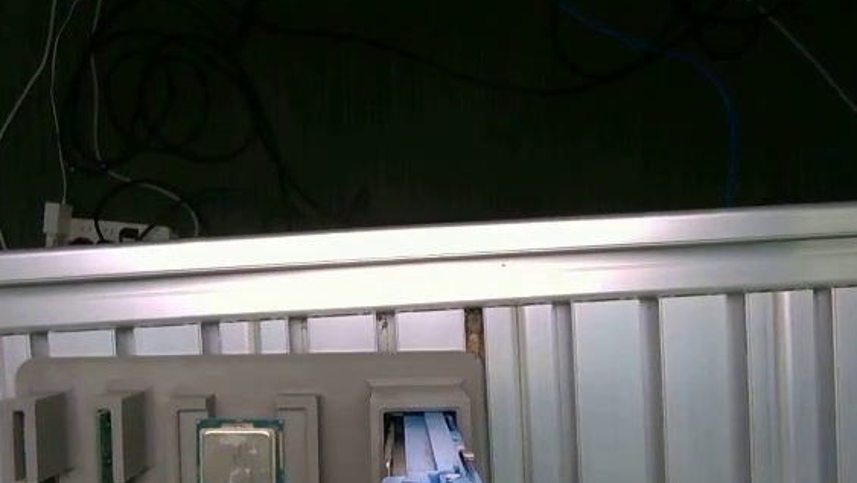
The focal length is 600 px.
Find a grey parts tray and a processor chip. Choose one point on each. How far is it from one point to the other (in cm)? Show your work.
Grey parts tray: pixel (331, 401), depth ~ 26.6 cm
Processor chip: pixel (239, 451), depth ~ 25.5 cm
Offset across the image ~ 4.2 cm
Depth offset = 26.6 - 25.5 = 1.1 cm
Distance = sqrt(offset across the image**2 + depth offset**2) = sqrt(4.2**2 + 1.1**2) = 4.3 cm
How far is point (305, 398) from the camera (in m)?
0.26
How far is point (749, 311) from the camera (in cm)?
27.4
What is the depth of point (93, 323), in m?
0.27
